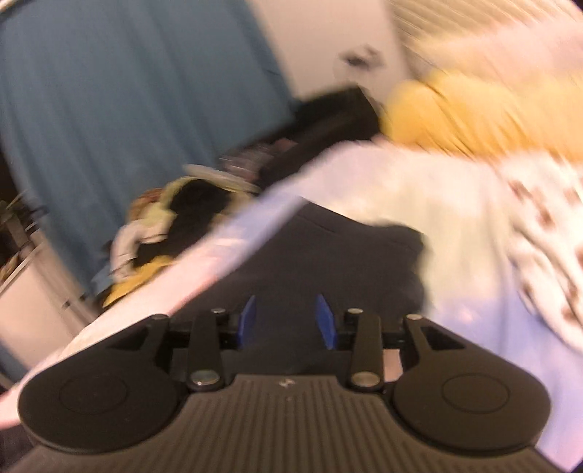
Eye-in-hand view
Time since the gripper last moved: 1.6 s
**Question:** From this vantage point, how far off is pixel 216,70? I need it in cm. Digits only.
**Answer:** 137

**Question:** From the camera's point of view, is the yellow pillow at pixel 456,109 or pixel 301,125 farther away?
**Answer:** pixel 301,125

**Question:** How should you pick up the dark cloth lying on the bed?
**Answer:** Pinch a raised fold of it and lift slowly, so that the bedding underneath isn't dragged along.

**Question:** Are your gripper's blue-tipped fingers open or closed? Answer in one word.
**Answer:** Open

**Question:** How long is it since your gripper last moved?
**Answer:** 1.6 seconds

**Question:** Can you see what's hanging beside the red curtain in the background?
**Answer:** The curtain is blue, not red.

